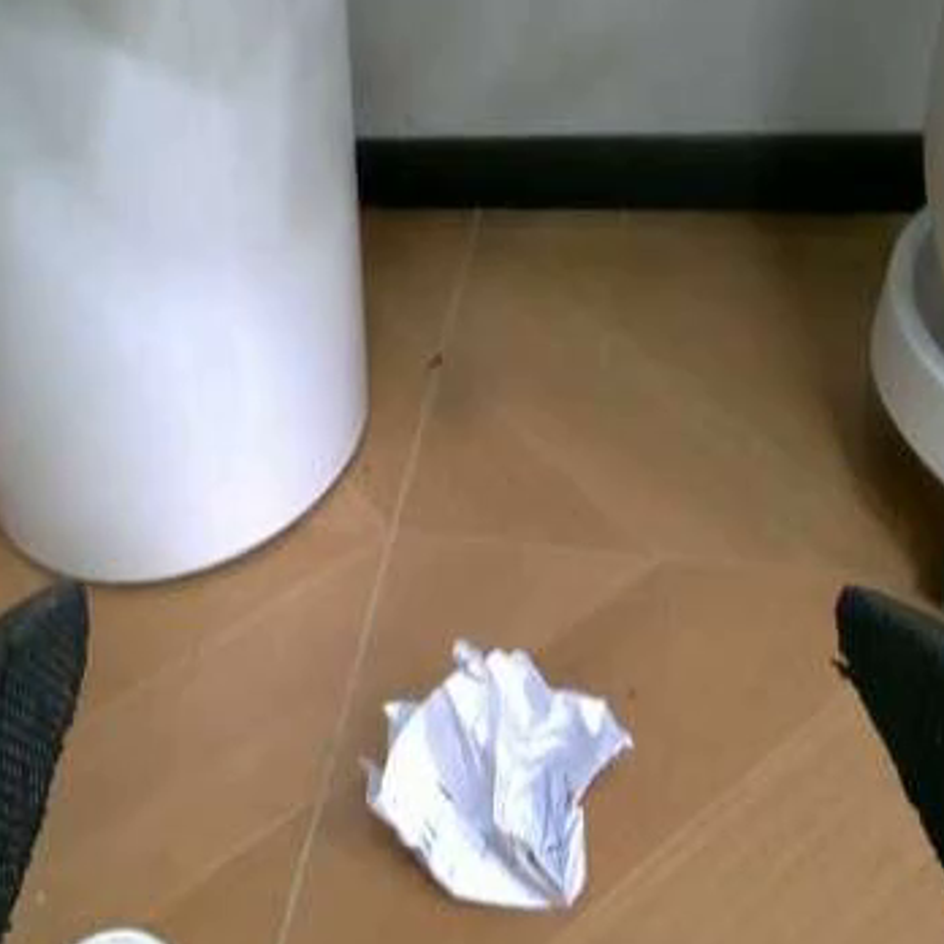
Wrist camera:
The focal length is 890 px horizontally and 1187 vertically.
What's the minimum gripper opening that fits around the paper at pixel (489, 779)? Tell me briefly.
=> Probably around 11.5 cm.
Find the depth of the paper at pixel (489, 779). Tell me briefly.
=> Close to 49.3 cm.
